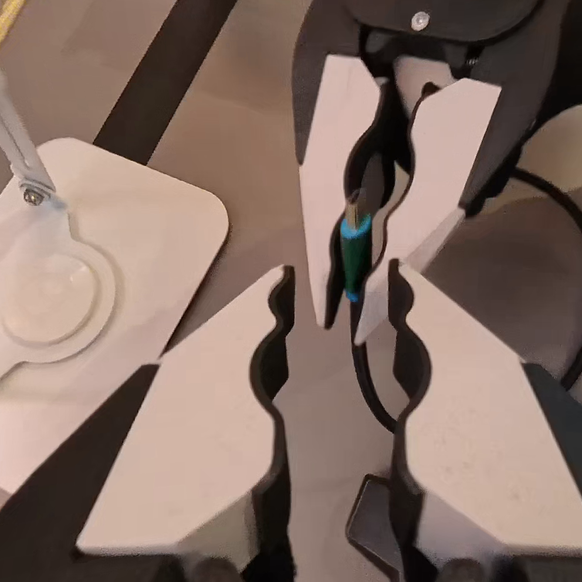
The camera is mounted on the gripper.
(1) please estimate depth for the point at (80, 159)
Use centimetres. Just the number.
Solution: 37.6
(2) How far is the point at (53, 22) from me, looking through this camera (centimetres)? Just the number.
Solution: 43.0
(3) What distance is the point at (85, 524) from the camera at (centimetres)? Just the number.
Solution: 6.7
(4) If you measured straight from the point at (470, 557) to the point at (58, 291) with a ruler, what would you get (centimetres)? Just the number.
Solution: 32.5
(5) When you look at this picture and think about how far things are from the camera, which would you say is nearer, the point at (146, 509) or the point at (58, 291)?
Solution: point at (146, 509)
(6) Tell me the distance from the viewpoint to the point at (470, 557). Use centimetres. Just the number.
Solution: 6.0
(7) From the camera, how far is the point at (244, 166) (centimetres)? Just the number.
Solution: 35.8
(8) Estimate, in the real 3D scene, the distance from the point at (146, 509) to the point at (53, 22). Use centimetres. Just the number.
Solution: 47.0
